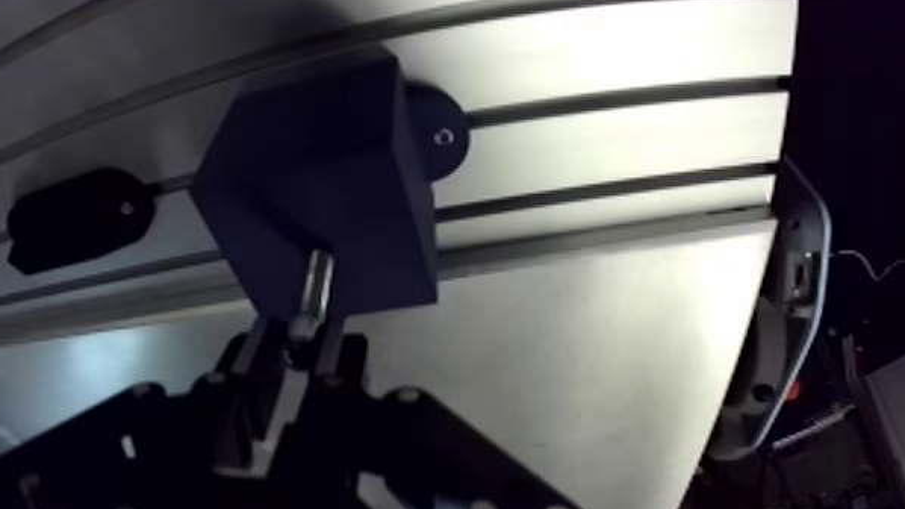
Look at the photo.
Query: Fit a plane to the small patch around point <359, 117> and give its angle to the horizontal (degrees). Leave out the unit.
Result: 85
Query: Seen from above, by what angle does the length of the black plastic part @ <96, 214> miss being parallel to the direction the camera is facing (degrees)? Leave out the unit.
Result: 84
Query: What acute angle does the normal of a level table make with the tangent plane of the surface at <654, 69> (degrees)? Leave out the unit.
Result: 90
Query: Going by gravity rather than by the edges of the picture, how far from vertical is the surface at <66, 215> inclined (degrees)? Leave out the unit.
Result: 59
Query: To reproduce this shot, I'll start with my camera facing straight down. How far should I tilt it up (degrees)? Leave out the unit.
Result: 39
